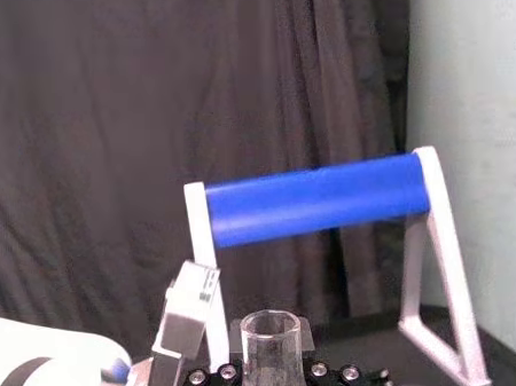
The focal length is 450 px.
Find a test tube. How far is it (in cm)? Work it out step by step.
Location: (280, 360)
Opposite edges: (243, 367), (302, 365)
Size in the image = √((302 - 243)² + (367 - 365)²) = 59 px
True size ≈ 1.8 cm
Depth = focal length × true size / size in the image = 450 × 1.8 / 59 = 13.7 cm
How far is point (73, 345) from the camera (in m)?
0.373
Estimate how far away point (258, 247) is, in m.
1.069
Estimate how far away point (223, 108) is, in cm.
113.4
